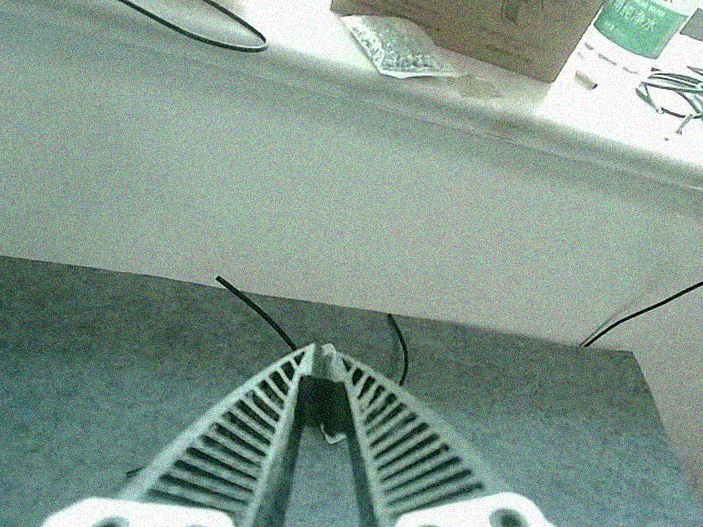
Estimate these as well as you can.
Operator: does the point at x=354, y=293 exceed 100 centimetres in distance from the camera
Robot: no
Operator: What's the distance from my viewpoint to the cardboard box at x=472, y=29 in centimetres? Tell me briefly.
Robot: The cardboard box at x=472, y=29 sits 36.2 centimetres from the camera.
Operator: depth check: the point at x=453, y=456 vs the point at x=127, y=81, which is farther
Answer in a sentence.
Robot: In this photo, of the point at x=453, y=456 and the point at x=127, y=81, the more distant one is the point at x=127, y=81.
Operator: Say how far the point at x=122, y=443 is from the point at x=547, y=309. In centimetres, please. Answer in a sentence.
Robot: Measured point to point, the point at x=122, y=443 and the point at x=547, y=309 are 43.2 centimetres apart.
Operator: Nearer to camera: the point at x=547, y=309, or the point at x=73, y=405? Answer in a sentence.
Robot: Between the point at x=73, y=405 and the point at x=547, y=309, the nearer to the camera turns out to be the point at x=73, y=405.
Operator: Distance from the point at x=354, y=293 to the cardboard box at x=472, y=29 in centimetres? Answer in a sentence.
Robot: The real-world distance between the cardboard box at x=472, y=29 and the point at x=354, y=293 is approximately 26.8 centimetres.
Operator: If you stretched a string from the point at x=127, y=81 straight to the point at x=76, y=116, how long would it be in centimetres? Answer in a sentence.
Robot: Taking depth into account, the point at x=127, y=81 and the point at x=76, y=116 are 5.2 centimetres apart.
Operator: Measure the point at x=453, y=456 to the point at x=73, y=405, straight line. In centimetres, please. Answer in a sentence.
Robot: Going straight from the point at x=453, y=456 to the point at x=73, y=405 covers 38.2 centimetres.
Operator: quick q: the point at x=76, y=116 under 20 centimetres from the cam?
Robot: no
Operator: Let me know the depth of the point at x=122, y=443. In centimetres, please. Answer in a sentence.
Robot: The camera is separated from the point at x=122, y=443 by 37.3 centimetres.
